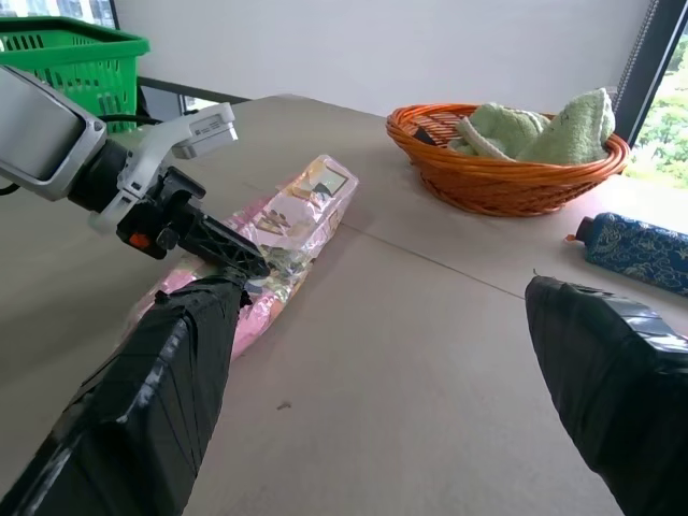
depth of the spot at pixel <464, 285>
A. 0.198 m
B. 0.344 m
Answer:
B. 0.344 m
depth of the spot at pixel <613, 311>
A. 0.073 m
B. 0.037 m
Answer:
A. 0.073 m
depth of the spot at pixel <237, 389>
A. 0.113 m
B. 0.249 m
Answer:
B. 0.249 m
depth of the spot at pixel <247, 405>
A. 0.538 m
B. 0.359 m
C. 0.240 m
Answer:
C. 0.240 m
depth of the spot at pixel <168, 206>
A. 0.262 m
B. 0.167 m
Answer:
A. 0.262 m
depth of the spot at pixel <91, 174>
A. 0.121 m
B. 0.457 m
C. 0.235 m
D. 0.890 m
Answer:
C. 0.235 m
